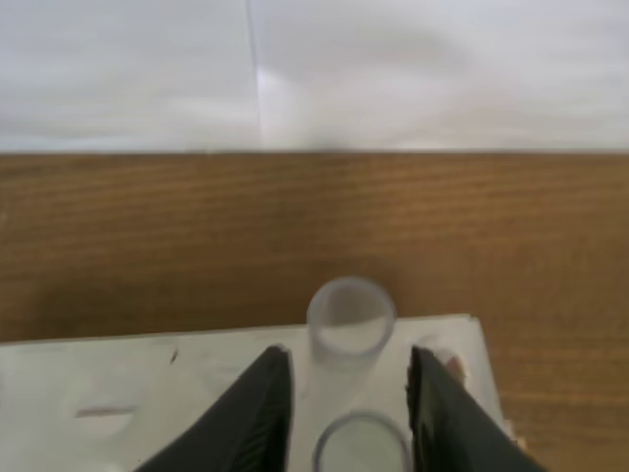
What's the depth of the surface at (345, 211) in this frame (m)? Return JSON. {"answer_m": 0.253}
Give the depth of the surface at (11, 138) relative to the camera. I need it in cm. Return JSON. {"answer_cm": 26.3}
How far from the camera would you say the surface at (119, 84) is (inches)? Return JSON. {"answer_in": 9.2}
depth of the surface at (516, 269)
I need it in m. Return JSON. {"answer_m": 0.235}
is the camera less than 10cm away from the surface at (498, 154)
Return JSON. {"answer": false}
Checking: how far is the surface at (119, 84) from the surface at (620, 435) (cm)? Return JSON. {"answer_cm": 30.6}
